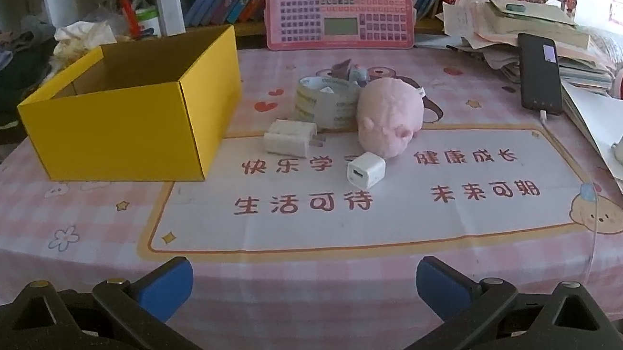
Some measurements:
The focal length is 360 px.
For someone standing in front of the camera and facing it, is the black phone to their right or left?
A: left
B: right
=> A
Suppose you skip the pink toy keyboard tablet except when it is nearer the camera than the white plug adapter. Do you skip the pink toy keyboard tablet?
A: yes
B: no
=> A
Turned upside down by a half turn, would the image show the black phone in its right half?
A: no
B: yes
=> A
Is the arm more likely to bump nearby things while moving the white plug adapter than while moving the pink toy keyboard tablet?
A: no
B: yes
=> A
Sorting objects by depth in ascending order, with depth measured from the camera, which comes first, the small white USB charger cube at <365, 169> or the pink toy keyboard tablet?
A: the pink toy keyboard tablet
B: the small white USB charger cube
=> B
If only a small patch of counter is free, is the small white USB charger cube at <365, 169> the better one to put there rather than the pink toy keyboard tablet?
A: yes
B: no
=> A
